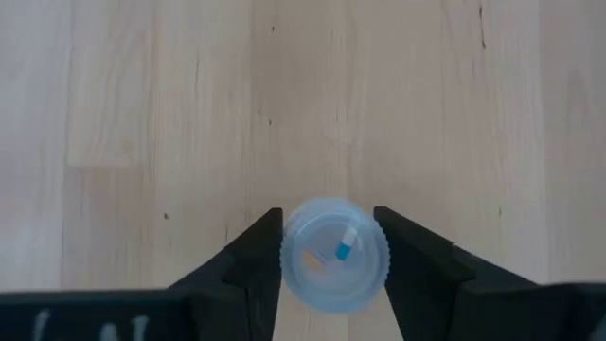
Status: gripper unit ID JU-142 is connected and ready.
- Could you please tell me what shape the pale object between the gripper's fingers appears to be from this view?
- Round, like a circle.
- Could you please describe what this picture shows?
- A black two-fingered gripper is positioned around a round, pale, translucent object with small blue, white and orange marks, above a light wooden surface.
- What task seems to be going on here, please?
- The gripper seems to be grasping or holding an object.
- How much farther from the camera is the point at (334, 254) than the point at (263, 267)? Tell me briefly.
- 23 millimetres.
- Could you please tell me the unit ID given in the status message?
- JU-142
